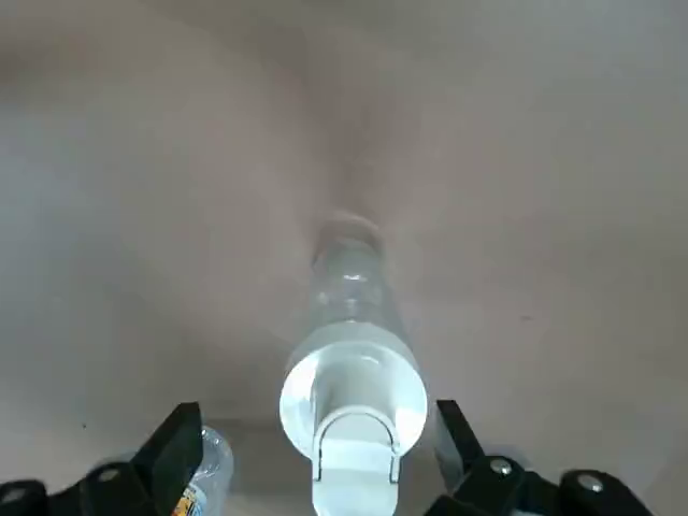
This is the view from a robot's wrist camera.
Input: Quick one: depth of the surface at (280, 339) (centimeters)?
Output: 40.1
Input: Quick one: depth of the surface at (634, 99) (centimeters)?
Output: 35.2
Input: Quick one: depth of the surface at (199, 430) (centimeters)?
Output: 13.9
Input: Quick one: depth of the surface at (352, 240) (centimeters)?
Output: 37.8
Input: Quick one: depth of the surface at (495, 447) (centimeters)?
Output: 43.1
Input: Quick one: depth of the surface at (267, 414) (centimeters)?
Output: 42.0
